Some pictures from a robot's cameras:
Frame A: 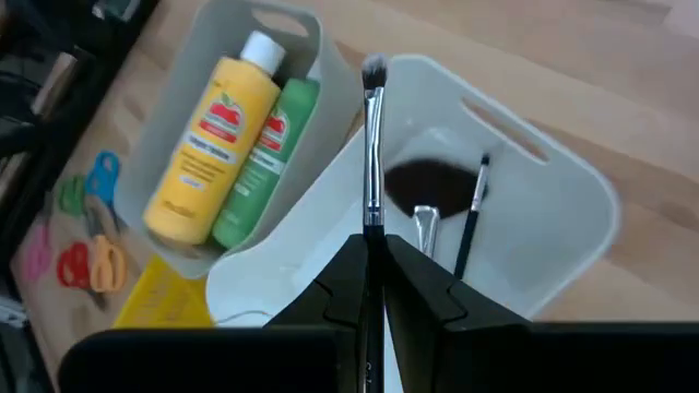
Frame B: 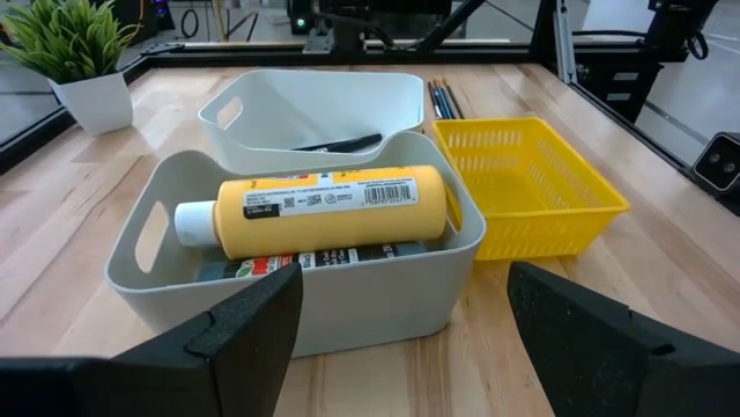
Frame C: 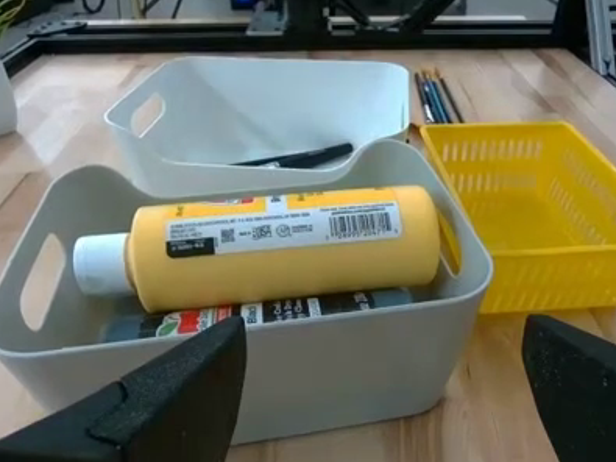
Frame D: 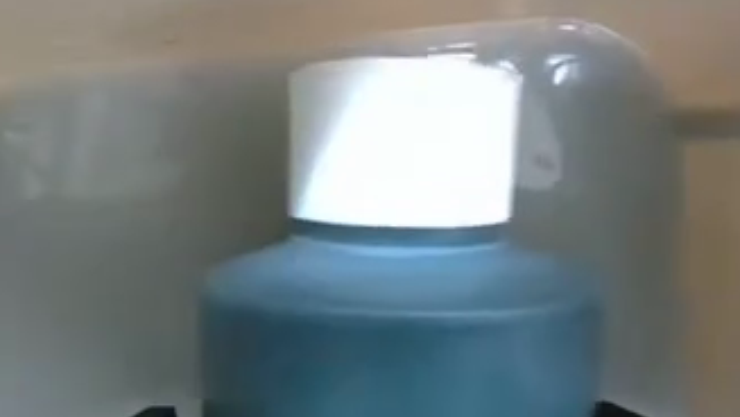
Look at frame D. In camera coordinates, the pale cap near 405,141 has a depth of 0.080 m.
